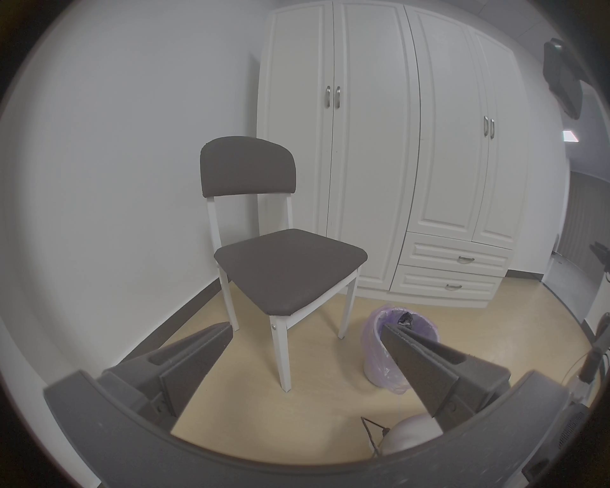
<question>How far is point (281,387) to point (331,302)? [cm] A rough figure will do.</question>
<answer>About 54 centimeters, straight-line.</answer>
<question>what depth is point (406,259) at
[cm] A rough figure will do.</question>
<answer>Around 78 centimeters.</answer>
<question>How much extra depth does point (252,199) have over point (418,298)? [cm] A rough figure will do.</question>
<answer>By about 32 centimeters.</answer>
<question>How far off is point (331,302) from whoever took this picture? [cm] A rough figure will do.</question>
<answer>That's 91 centimeters.</answer>
